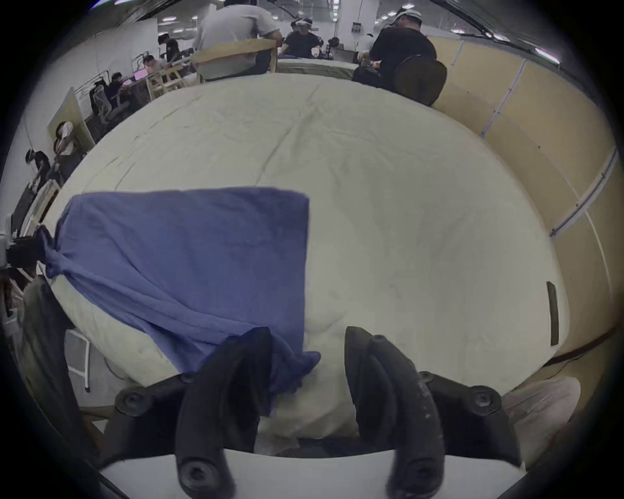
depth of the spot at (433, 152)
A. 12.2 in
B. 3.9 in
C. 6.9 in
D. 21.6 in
A
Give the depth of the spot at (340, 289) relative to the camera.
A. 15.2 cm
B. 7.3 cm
A
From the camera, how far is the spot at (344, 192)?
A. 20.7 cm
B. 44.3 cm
A
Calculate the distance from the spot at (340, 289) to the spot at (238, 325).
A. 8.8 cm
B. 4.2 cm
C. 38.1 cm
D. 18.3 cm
A
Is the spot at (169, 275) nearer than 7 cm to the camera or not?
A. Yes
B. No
B
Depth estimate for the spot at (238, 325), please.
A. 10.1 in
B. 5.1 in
B
